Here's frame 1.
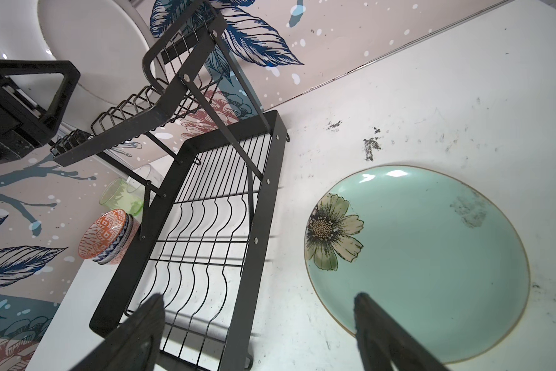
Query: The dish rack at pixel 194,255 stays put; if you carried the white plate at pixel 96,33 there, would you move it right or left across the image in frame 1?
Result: right
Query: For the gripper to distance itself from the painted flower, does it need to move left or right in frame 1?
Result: left
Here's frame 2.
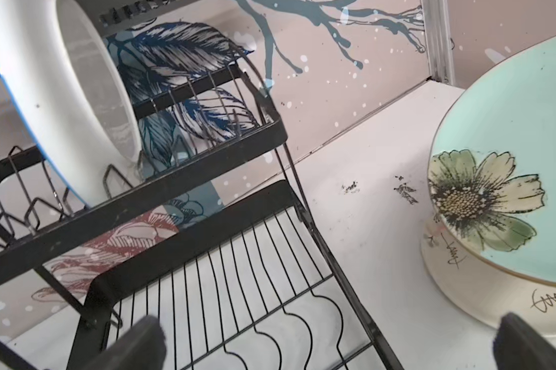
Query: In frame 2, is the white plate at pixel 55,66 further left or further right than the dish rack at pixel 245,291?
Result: left
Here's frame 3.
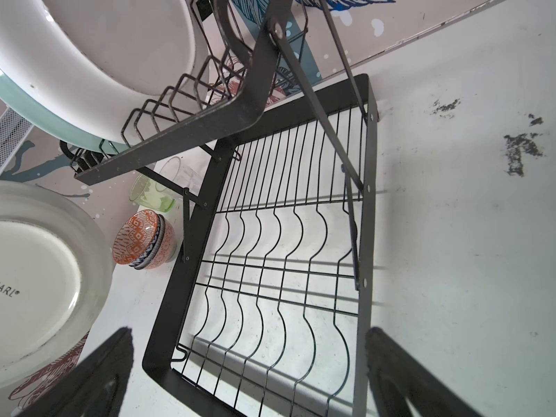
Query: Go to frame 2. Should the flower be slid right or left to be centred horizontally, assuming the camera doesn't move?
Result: left
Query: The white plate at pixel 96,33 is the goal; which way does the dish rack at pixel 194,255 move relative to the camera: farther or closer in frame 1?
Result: closer
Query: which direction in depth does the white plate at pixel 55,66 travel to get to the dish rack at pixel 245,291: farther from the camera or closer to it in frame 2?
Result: farther
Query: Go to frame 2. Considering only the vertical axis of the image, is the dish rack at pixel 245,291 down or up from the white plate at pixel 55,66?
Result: down
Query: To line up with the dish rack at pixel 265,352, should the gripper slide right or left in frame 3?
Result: right
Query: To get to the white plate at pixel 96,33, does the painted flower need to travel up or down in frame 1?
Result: up
